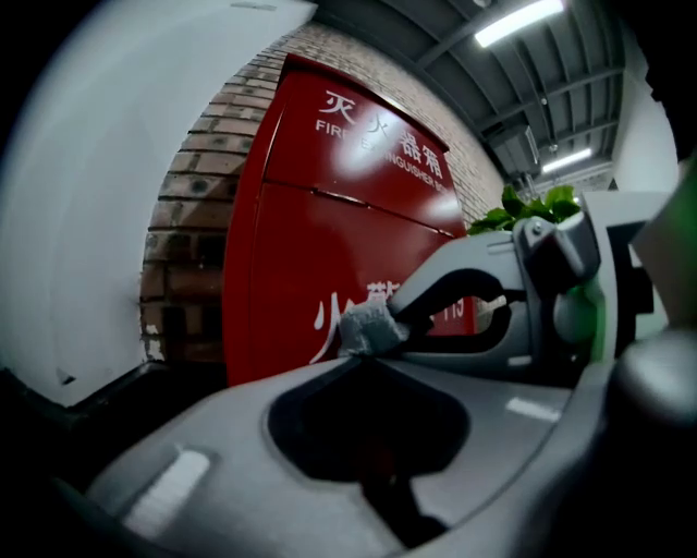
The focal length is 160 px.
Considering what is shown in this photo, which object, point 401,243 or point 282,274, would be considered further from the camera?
point 401,243

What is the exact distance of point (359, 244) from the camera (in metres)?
0.138

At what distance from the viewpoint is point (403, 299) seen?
0.364ft

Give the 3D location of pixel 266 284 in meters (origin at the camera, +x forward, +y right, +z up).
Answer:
(0.097, -0.056, -0.005)

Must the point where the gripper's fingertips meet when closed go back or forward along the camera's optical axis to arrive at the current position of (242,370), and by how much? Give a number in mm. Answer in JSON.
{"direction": "back", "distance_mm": 28}

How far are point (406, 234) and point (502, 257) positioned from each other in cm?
10.6

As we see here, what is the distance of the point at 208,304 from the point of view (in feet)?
0.721

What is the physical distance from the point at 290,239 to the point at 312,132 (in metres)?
0.115

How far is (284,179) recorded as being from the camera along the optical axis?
0.361ft

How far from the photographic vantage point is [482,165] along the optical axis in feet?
4.617

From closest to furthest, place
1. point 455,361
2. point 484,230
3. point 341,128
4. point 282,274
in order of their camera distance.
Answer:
1. point 455,361
2. point 282,274
3. point 341,128
4. point 484,230

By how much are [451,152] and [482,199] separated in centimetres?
47.2

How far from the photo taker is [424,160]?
22.3cm

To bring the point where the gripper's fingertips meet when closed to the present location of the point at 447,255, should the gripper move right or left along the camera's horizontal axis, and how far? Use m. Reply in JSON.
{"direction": "right", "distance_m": 0.053}

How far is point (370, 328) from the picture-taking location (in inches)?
3.89

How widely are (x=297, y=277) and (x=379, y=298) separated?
7.2 centimetres

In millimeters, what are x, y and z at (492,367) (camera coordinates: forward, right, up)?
(68, 76, -50)

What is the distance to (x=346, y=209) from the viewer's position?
0.136 meters

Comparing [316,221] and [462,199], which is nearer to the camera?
[316,221]

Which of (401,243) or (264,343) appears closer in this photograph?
(264,343)

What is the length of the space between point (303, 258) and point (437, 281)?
9.1 centimetres

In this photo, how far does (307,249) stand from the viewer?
0.114 meters

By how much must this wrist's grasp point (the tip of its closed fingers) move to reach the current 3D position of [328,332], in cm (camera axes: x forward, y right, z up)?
(0.4, -2.7, 1.3)

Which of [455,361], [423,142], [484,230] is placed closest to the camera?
[455,361]

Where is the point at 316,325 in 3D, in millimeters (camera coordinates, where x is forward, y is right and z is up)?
(110, -26, -34)

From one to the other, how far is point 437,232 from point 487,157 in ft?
10.328

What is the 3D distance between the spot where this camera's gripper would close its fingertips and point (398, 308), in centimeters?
3.8
